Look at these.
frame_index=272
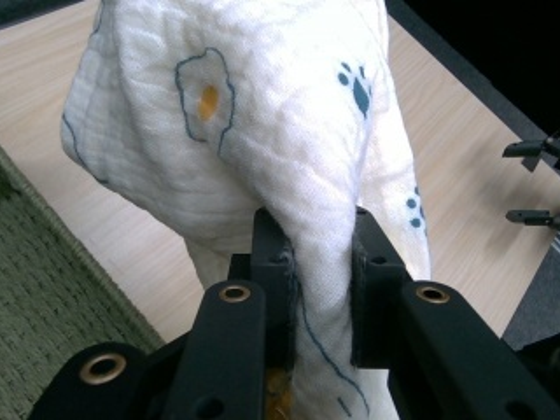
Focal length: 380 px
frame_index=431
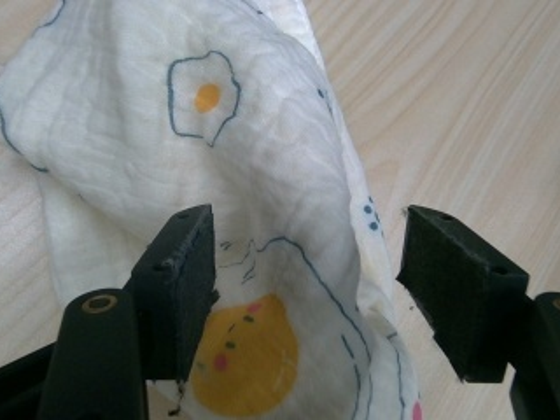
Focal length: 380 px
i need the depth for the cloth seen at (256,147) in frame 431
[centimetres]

about 10.1 cm

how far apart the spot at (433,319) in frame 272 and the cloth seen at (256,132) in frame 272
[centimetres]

about 5.1 cm

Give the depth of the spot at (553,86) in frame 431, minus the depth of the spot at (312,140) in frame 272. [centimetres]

14.8 cm

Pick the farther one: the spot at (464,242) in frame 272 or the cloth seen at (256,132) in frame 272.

the spot at (464,242) in frame 272

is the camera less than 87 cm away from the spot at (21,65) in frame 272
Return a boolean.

true

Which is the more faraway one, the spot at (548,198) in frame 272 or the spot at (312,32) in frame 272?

the spot at (548,198) in frame 272

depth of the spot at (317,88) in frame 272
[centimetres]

about 8.3 cm

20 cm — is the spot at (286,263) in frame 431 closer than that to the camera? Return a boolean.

true

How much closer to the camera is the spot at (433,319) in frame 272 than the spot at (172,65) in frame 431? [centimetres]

4.7 cm

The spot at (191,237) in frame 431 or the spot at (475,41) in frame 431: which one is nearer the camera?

the spot at (191,237) in frame 431

